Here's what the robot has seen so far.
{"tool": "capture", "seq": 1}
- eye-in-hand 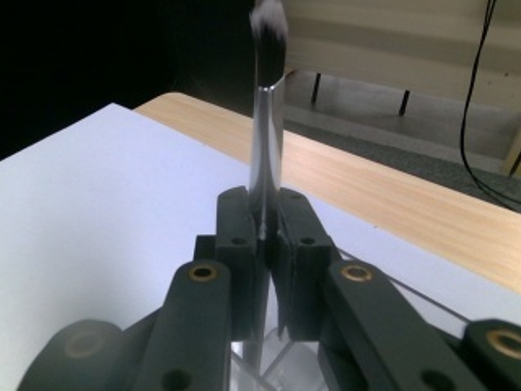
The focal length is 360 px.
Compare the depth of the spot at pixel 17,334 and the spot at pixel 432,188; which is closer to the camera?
The spot at pixel 17,334.
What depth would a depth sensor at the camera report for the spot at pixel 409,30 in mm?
Approximately 1201 millimetres.
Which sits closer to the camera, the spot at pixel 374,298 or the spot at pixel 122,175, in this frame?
The spot at pixel 374,298.
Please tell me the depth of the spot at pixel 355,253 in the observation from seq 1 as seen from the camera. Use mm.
Approximately 269 millimetres.
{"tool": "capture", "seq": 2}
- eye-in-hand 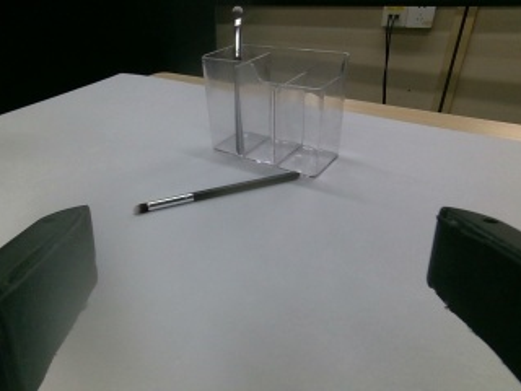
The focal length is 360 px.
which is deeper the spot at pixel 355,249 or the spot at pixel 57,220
The spot at pixel 355,249.
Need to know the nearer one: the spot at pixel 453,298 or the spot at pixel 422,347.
The spot at pixel 453,298.
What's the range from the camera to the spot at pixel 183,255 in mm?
Approximately 257 millimetres.
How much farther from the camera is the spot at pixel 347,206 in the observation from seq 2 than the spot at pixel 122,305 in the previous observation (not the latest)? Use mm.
55 millimetres.
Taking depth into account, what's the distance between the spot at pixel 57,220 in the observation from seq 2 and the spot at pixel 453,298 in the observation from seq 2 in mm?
Approximately 92 millimetres.
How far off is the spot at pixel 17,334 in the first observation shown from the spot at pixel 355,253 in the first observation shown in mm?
Approximately 248 millimetres.
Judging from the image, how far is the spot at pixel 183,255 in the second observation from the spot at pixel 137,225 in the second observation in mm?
Approximately 56 millimetres.
